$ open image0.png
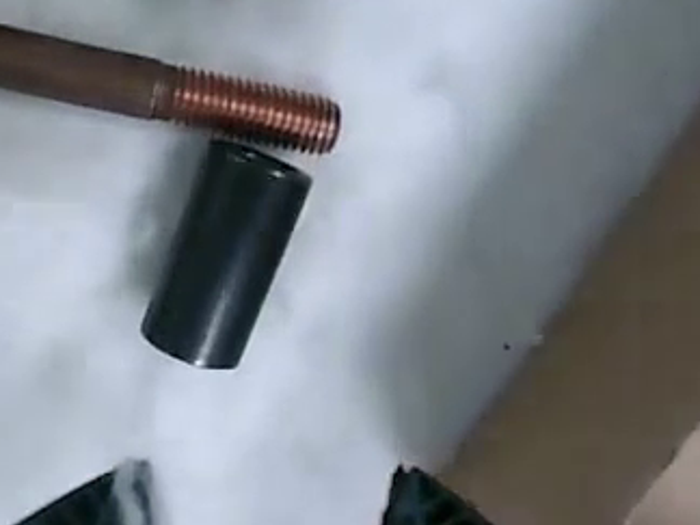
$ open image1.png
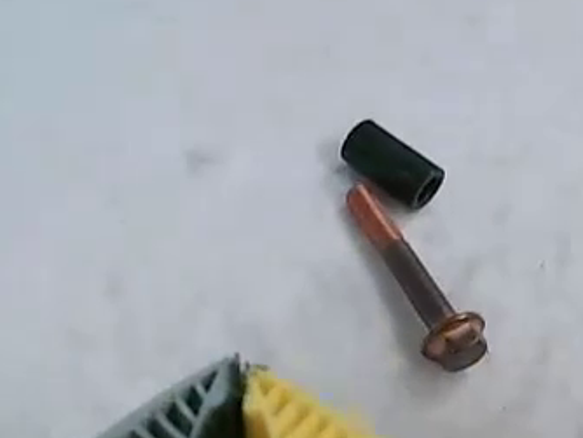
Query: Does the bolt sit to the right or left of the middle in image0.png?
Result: Left.
